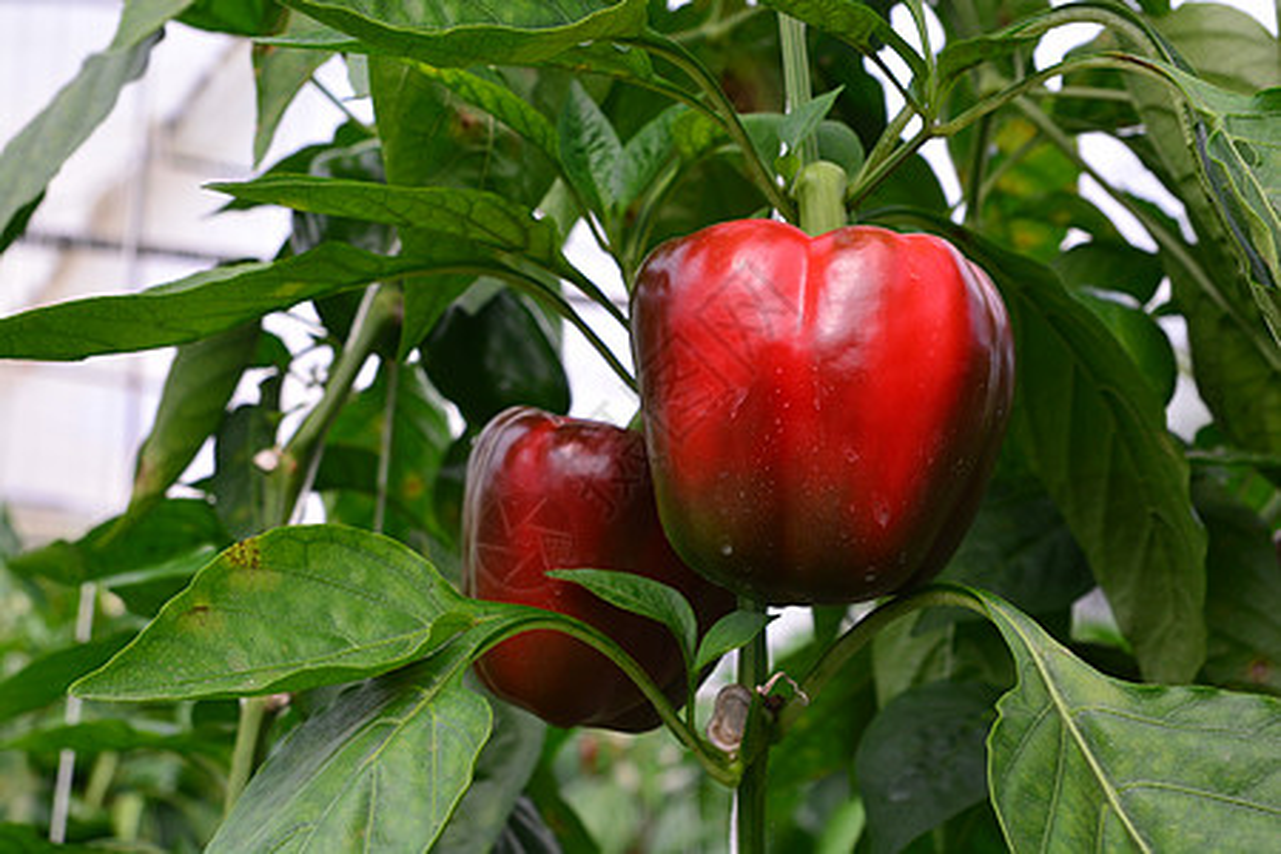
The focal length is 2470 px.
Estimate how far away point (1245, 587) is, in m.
0.728
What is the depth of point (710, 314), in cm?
55.5
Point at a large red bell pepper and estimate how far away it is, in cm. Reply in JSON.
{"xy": [818, 405], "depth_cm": 54.8}
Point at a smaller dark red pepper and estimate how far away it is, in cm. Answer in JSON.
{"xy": [573, 530], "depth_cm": 62.2}
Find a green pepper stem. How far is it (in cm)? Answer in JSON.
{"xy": [639, 678], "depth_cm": 57.6}
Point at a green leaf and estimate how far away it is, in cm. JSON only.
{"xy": [1103, 462], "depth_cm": 68.5}
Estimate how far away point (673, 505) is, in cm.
56.7
